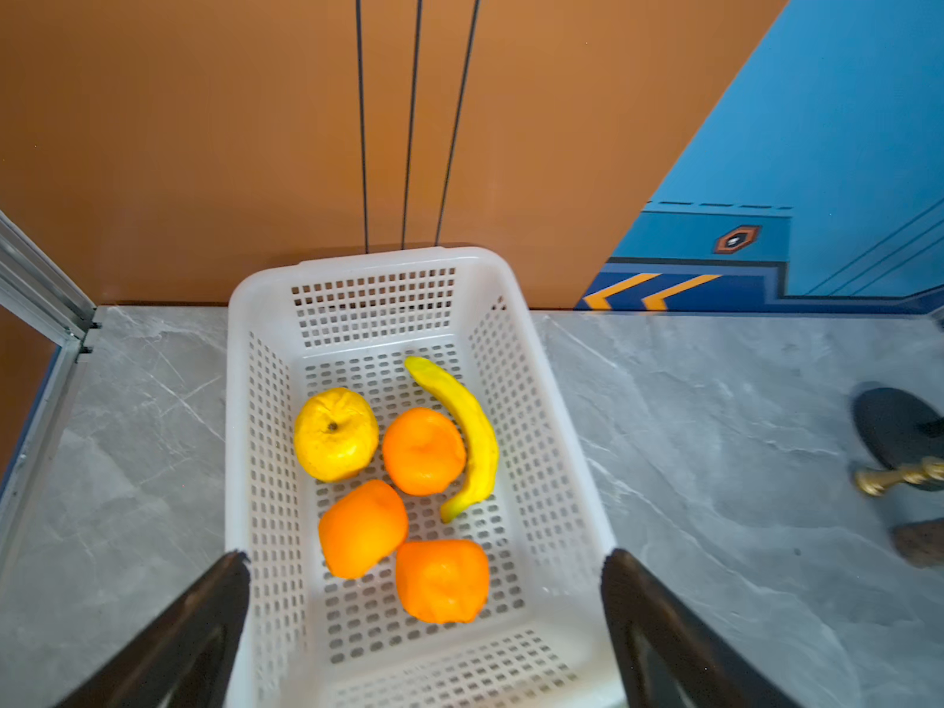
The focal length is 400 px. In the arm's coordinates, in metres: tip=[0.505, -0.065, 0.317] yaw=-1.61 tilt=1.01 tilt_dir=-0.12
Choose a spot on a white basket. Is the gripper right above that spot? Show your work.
White basket: at (328, 323)
Where the gripper would land: (388, 593)
Offset right in the image ≈ -0.074 m
Offset up in the image ≈ 0.228 m
Image right, in the arm's axes = (cos(yaw), sin(yaw)) = (cos(-1.61), sin(-1.61)) = (-0.039, -0.999)
Image up, in the arm's axes = (-sin(yaw), cos(yaw)) = (0.999, -0.039)
Move = offset right × image right + offset up × image up = -0.074 × (-0.039, -0.999) + 0.228 × (0.999, -0.039) = (0.231, 0.065) m
New position = tip + move = (0.505, -0.065) + (0.231, 0.065) = (0.736, 0.000) m
Length of the move = √(0.231² + 0.065²) = 0.240 m
Lined up (within 0.02 m)? 0.240 ≥ 0.02, so no
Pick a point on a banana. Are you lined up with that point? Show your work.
Banana: at (435, 379)
Where the gripper would land: (388, 593)
Offset right in the image ≈ 0.039 m
Offset up in the image ≈ 0.179 m
Image right, in the arm's axes = (cos(yaw), sin(yaw)) = (cos(-1.61), sin(-1.61)) = (-0.039, -0.999)
Image up, in the arm's axes = (-sin(yaw), cos(yaw)) = (0.999, -0.039)
Move = offset right × image right + offset up × image up = 0.039 × (-0.039, -0.999) + 0.179 × (0.999, -0.039) = (0.177, -0.046) m
New position = tip + move = (0.505, -0.065) + (0.177, -0.046) = (0.682, -0.111) m
Length of the move = √(0.177² + (-0.046)²) = 0.183 m
Lined up (within 0.02 m)? 0.183 ≥ 0.02, so no
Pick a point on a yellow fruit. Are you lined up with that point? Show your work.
Yellow fruit: at (336, 423)
Where the gripper would land: (388, 593)
Offset right in the image ≈ -0.053 m
Offset up in the image ≈ 0.118 m
Image right, in the arm's axes = (cos(yaw), sin(yaw)) = (cos(-1.61), sin(-1.61)) = (-0.039, -0.999)
Image up, in the arm's axes = (-sin(yaw), cos(yaw)) = (0.999, -0.039)
Move = offset right × image right + offset up × image up = -0.053 × (-0.039, -0.999) + 0.118 × (0.999, -0.039) = (0.120, 0.048) m
New position = tip + move = (0.505, -0.065) + (0.120, 0.048) = (0.625, -0.017) m
Length of the move = √(0.120² + 0.048²) = 0.129 m
Lined up (within 0.02 m)? 0.129 ≥ 0.02, so no
